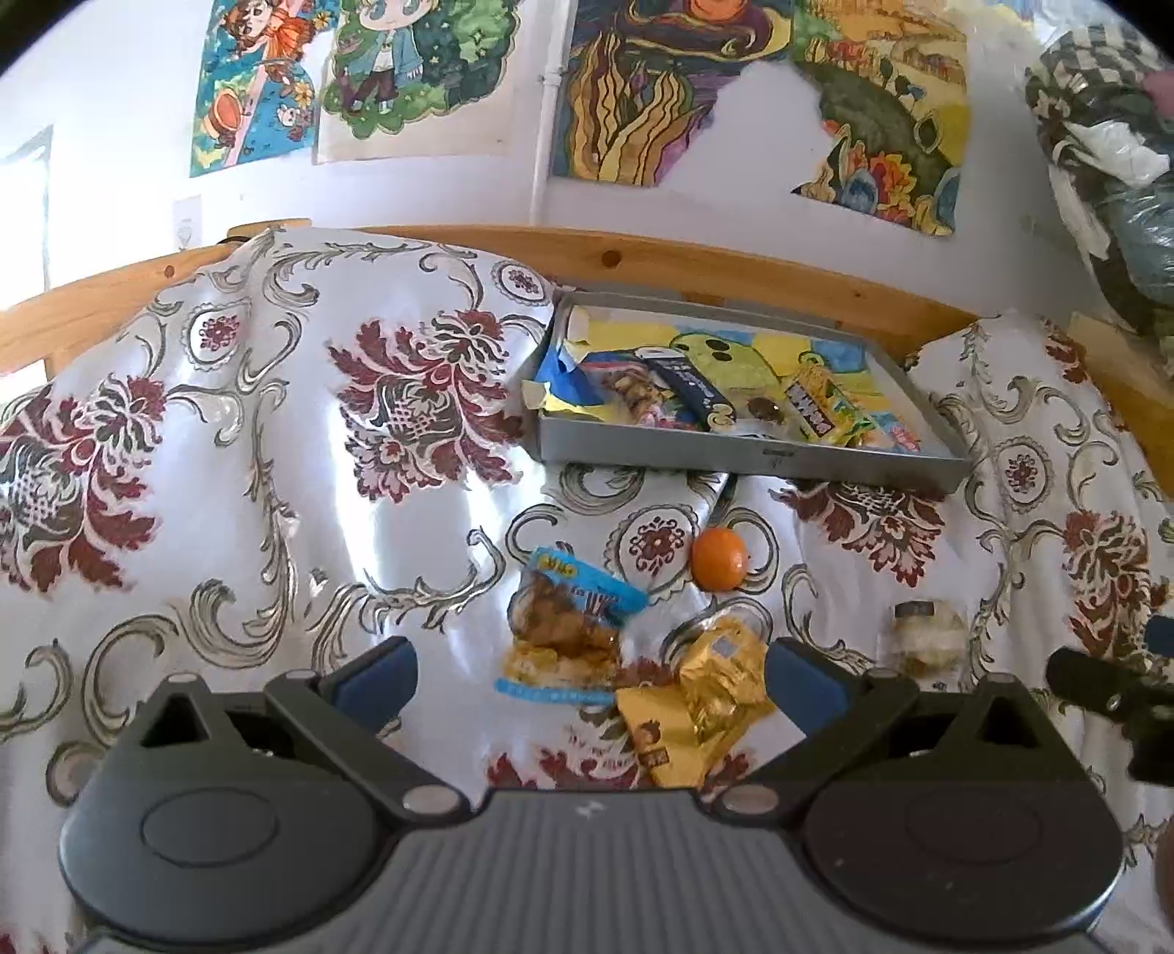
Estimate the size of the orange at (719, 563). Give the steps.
True size ~ 3.6 cm
Edge pixels: (719, 528), (719, 591)
Size in the image = 591 - 528 = 63 px
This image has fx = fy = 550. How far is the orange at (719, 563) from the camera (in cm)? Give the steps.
Distance from the camera = focal length * true size / size in the image = 550 * 3.6 / 63 = 31.4 cm
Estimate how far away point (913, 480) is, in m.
0.374
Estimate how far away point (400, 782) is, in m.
0.061
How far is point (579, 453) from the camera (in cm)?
37.6
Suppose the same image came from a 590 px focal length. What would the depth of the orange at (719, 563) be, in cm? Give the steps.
Distance from the camera = focal length * true size / size in the image = 590 * 3.6 / 63 = 33.7 cm
